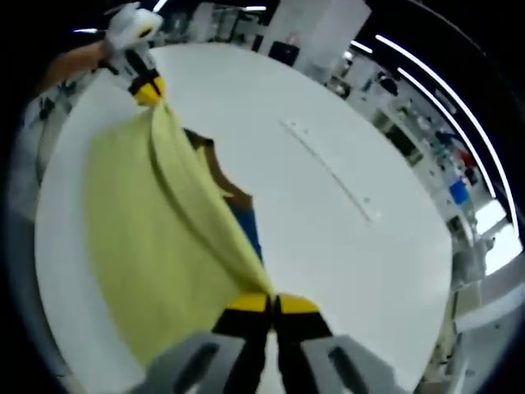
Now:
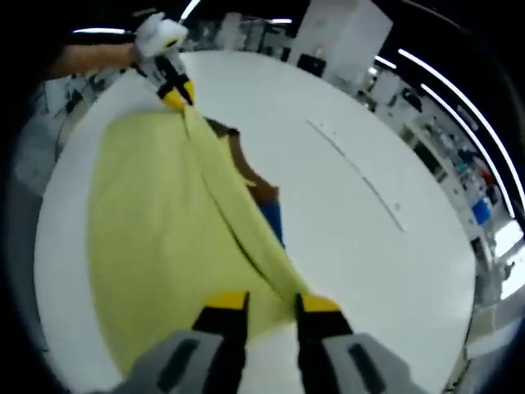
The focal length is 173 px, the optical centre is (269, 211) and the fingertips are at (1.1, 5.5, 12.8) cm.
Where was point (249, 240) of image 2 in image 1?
[227, 251]
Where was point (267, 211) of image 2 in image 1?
[243, 220]
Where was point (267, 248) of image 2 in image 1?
[244, 256]
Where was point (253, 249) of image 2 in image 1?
[231, 258]
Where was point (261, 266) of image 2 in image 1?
[238, 273]
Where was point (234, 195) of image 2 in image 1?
[211, 207]
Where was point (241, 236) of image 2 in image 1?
[219, 247]
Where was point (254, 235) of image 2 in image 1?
[231, 245]
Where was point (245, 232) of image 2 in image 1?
[223, 243]
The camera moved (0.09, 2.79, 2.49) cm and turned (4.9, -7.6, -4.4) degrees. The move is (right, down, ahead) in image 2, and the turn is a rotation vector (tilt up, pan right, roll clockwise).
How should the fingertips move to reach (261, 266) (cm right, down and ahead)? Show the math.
Same point in image 1: (238, 273)
Lens distortion: too large to triangulate
Depth ≈ 13.3 cm
Right of the camera ≈ -0.6 cm
Down from the camera ≈ 4.4 cm
From the fingertips = (right, down, depth) - fingertips = (-0.6, 4.4, 13.3) - (1.1, 5.5, 12.8) = (-1.7, -1.1, 0.5) cm
Would the fingertips close on that exact spot? maybe
